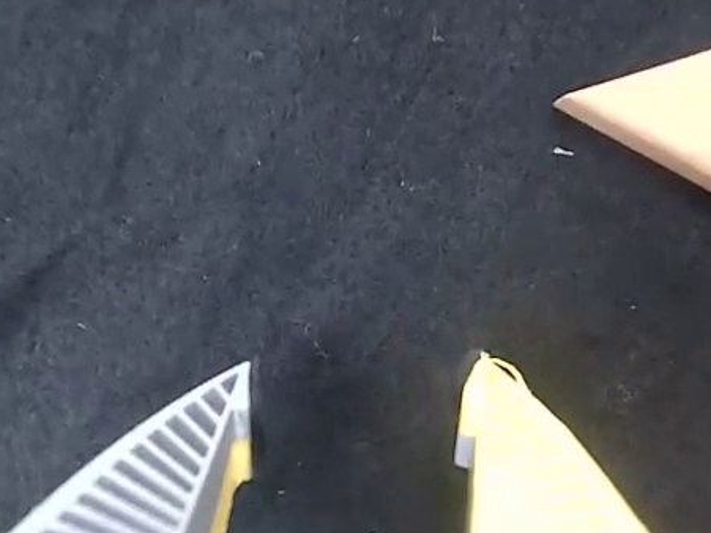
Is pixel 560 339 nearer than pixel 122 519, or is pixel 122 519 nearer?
pixel 122 519

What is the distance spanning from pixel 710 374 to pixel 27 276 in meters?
0.136

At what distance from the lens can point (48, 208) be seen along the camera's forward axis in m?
0.135

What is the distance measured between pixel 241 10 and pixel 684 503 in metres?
0.132

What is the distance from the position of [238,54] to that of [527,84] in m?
0.057

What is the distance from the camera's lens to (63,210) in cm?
13.6

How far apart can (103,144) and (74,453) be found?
0.198 ft

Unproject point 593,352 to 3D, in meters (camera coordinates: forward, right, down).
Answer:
(0.148, 0.047, 0.017)

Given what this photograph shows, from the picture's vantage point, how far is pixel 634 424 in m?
0.148

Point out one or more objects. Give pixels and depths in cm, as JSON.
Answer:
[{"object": "tan triangle", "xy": [680, 120], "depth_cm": 14.3}]

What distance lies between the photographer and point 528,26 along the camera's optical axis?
0.147 meters

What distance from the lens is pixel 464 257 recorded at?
0.145 m

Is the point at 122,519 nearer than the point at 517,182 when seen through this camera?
Yes

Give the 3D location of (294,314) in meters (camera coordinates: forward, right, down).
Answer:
(0.141, -0.012, 0.010)

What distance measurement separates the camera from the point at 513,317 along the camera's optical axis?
14.6cm

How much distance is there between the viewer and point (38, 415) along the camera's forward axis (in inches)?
5.30

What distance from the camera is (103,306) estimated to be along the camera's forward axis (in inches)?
5.37
